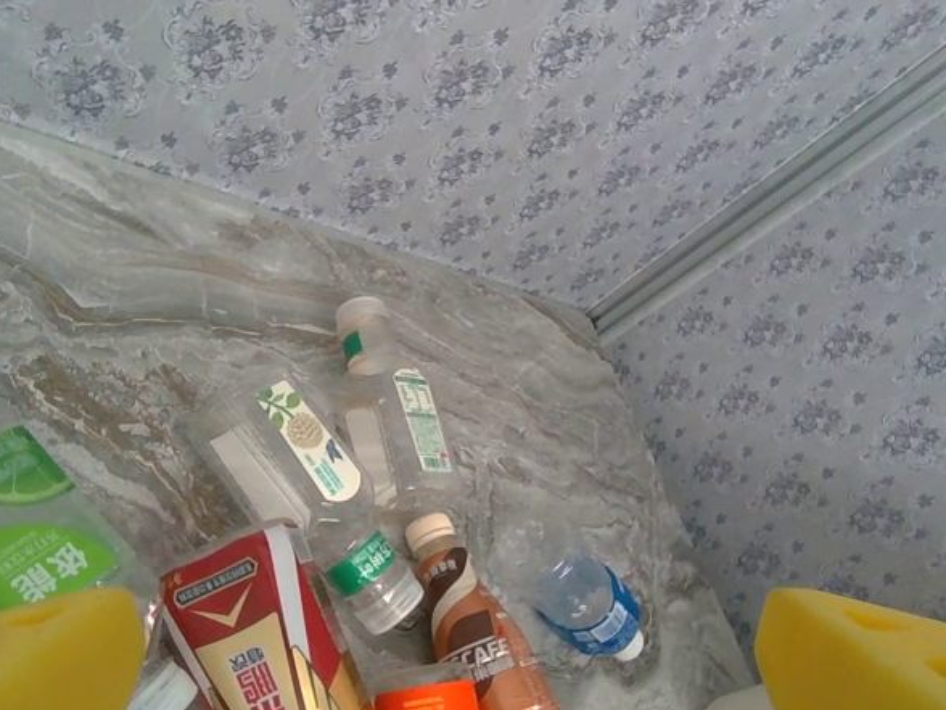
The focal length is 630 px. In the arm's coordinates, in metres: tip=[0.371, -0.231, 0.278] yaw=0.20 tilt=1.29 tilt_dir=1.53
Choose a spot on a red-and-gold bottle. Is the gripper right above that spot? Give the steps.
Red-and-gold bottle: at (263, 660)
Where the gripper would land: below the image
Error right in the image ≈ 0.056 m
Error up in the image ≈ 0.060 m
Image right, in the arm's axes = (cos(yaw), sin(yaw)) = (cos(0.20), sin(0.20)) = (0.980, 0.199)
Image up, in the arm's axes = (-sin(yaw), cos(yaw)) = (-0.199, 0.980)
Move = error right * image right + error up * image up = 0.056 * (0.980, 0.199) + 0.060 * (-0.199, 0.980) = (0.043, 0.070) m
Target = tip + move = (0.371, -0.231) + (0.043, 0.070) = (0.414, -0.161) m
Distance to move = sqrt(0.043^2 + 0.070^2) = 0.082 m
Lined up (within 0.02 m)? 0.082 >= 0.02, so no
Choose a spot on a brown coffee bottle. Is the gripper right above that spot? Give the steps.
Brown coffee bottle: at (480, 644)
Where the gripper would land: below the image
Error right in the image ≈ 0.195 m
Error up in the image ≈ 0.104 m
Image right, in the arm's axes = (cos(yaw), sin(yaw)) = (cos(0.20), sin(0.20)) = (0.980, 0.199)
Image up, in the arm's axes = (-sin(yaw), cos(yaw)) = (-0.199, 0.980)
Move = error right * image right + error up * image up = 0.195 * (0.980, 0.199) + 0.104 * (-0.199, 0.980) = (0.170, 0.141) m
Target = tip + move = (0.371, -0.231) + (0.170, 0.141) = (0.541, -0.090) m
Distance to move = sqrt(0.170^2 + 0.141^2) = 0.221 m
Lined up (within 0.02 m)? 0.221 >= 0.02, so no
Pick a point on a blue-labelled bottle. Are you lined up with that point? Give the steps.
Blue-labelled bottle: at (592, 604)
Where the gripper would land: below the image
Error right in the image ≈ 0.301 m
Error up in the image ≈ 0.158 m
Image right, in the arm's axes = (cos(yaw), sin(yaw)) = (cos(0.20), sin(0.20)) = (0.980, 0.199)
Image up, in the arm's axes = (-sin(yaw), cos(yaw)) = (-0.199, 0.980)
Move = error right * image right + error up * image up = 0.301 * (0.980, 0.199) + 0.158 * (-0.199, 0.980) = (0.264, 0.215) m
Target = tip + move = (0.371, -0.231) + (0.264, 0.215) = (0.635, -0.016) m
Distance to move = sqrt(0.264^2 + 0.215^2) = 0.340 m
Lined up (within 0.02 m)? 0.340 >= 0.02, so no
